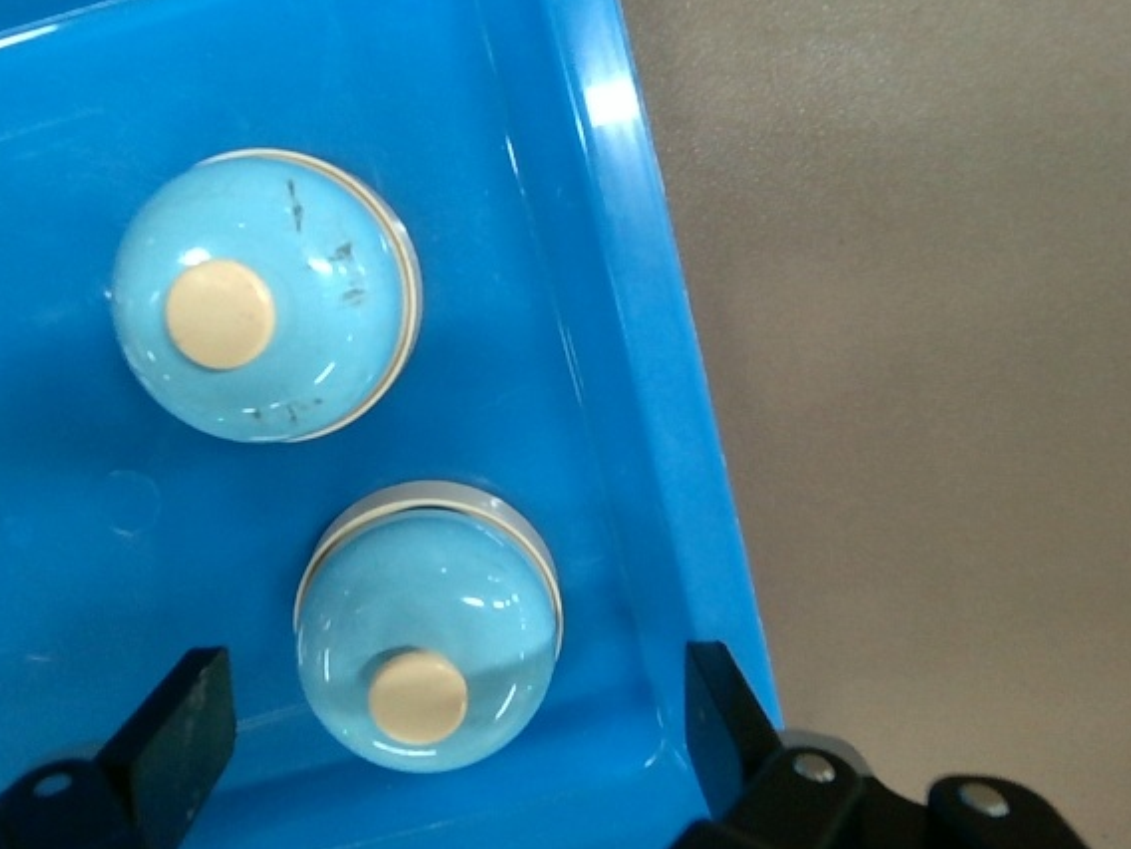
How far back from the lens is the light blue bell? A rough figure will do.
About 6 in
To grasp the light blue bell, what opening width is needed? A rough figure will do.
About 2 in
